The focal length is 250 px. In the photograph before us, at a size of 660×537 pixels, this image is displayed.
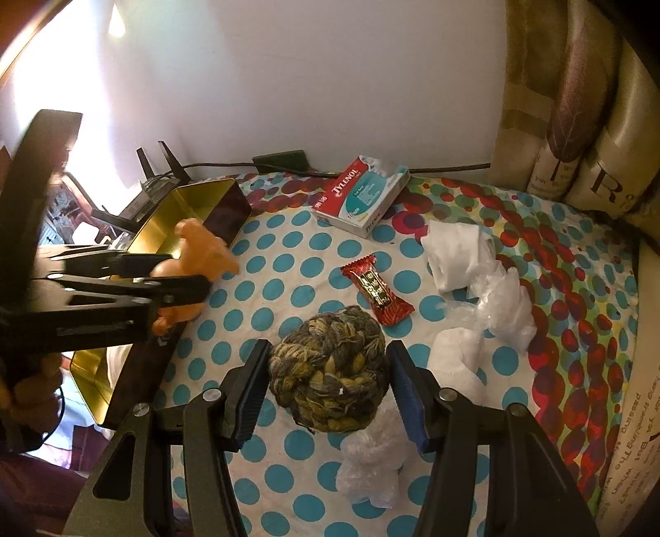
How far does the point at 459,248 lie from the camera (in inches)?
6.49

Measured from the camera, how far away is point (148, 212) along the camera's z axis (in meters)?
0.383

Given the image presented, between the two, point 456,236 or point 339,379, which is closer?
point 339,379

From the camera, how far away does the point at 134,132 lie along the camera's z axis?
381mm

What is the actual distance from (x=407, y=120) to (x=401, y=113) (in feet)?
0.038

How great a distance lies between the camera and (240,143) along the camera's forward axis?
361 millimetres

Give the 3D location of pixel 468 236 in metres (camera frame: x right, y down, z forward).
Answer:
(0.103, -0.032, 0.165)

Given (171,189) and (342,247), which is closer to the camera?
(342,247)

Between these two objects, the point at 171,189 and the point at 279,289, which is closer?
the point at 279,289

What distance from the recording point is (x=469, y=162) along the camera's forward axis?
25.2 centimetres

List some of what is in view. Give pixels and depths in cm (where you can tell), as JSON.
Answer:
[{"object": "Tylenol box", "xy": [359, 193], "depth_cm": 26.0}, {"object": "toy", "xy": [198, 260], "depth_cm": 15.5}, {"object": "red candy wrapper", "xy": [375, 289], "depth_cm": 19.7}, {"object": "braided yellow-green rope ball", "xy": [330, 371]}, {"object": "tin", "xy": [193, 210], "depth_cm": 37.0}]

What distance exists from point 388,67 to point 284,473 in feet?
1.286

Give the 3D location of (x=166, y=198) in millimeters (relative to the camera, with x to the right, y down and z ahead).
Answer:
(-260, -131, 330)

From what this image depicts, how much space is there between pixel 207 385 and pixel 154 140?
1.712 ft

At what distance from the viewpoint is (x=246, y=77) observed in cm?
25.1

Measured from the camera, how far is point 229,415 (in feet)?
0.223

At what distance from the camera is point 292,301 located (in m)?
0.233

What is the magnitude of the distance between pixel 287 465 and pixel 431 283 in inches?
7.44
